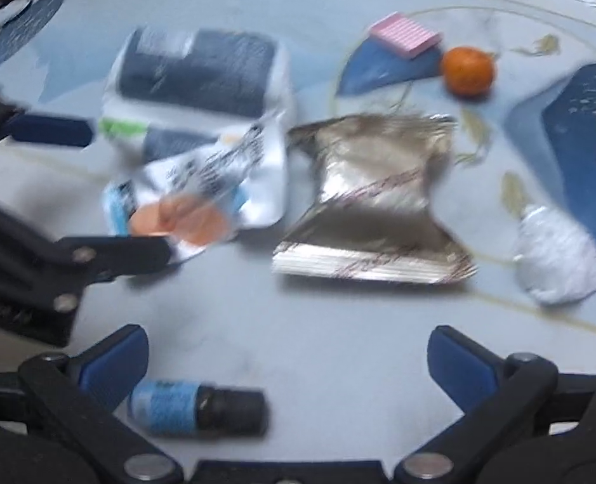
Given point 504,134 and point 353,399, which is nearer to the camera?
point 353,399

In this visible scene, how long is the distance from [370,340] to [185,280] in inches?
4.10

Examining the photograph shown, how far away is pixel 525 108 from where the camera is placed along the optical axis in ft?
0.955

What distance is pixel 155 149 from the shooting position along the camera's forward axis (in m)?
0.266

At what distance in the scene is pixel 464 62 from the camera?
279 mm

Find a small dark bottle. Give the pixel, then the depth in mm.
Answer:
(200,407), 193 mm

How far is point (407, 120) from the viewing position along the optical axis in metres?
0.255

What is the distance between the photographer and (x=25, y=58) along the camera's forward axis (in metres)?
0.401

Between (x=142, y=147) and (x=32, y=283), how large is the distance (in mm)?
145

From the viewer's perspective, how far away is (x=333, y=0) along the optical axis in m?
0.376

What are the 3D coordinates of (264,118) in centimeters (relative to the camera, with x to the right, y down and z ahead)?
(-1.9, -7.1, 26.6)

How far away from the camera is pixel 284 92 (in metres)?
0.264

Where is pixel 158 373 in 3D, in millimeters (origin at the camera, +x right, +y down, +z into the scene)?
(-70, 67, 228)

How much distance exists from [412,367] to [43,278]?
165 mm

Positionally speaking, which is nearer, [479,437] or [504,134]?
[479,437]

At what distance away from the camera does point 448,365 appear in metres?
0.117

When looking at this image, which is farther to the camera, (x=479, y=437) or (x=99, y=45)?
(x=99, y=45)

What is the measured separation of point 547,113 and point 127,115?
277 millimetres
